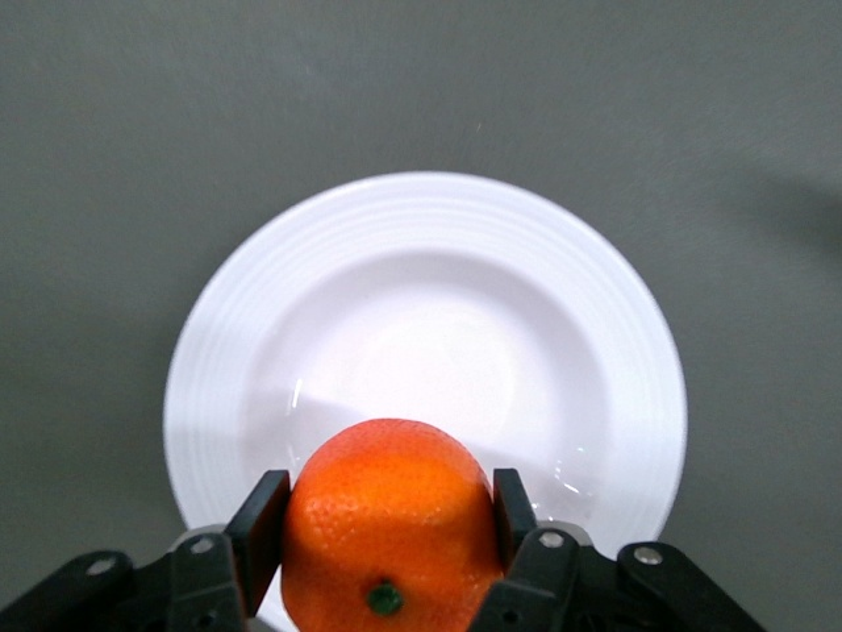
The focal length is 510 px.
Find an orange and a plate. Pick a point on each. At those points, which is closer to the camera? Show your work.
Orange: pixel (390, 540), depth ~ 12.6 cm
Plate: pixel (451, 302), depth ~ 22.8 cm
Depths: 12.6 < 22.8
Answer: orange
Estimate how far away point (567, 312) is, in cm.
21.6
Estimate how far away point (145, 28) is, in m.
0.230
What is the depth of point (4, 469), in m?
0.256
